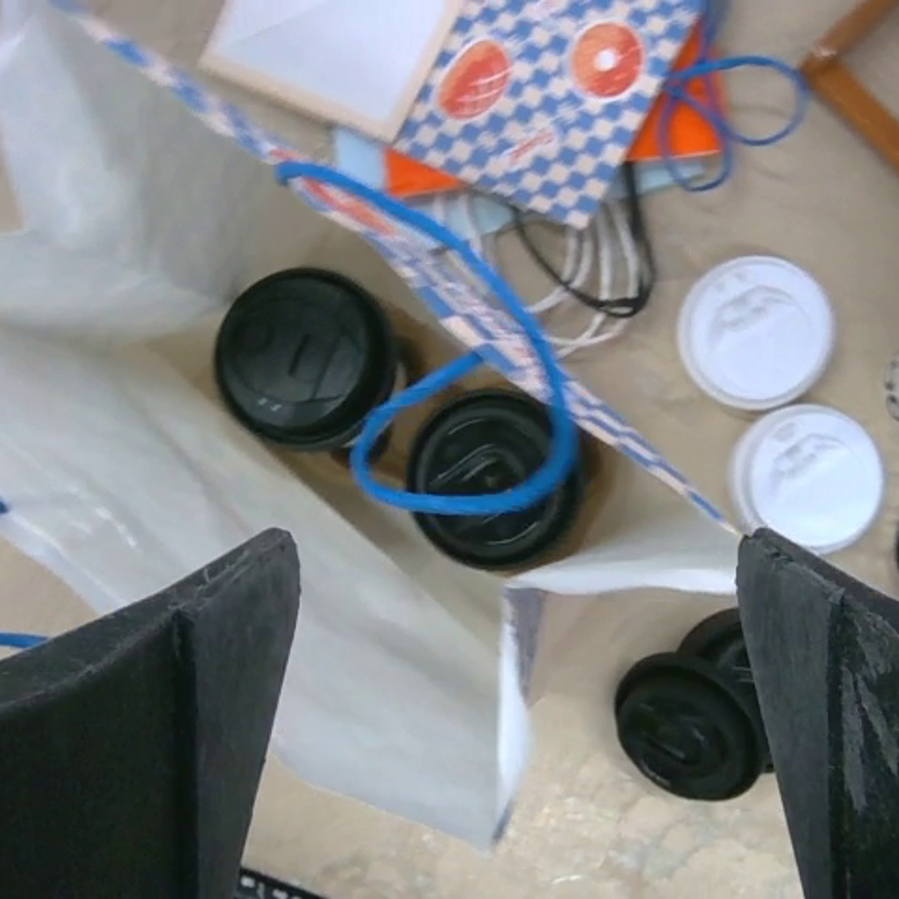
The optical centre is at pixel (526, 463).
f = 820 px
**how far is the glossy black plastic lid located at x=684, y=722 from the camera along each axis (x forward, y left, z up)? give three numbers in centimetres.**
(43.6, -8.5, -13.9)

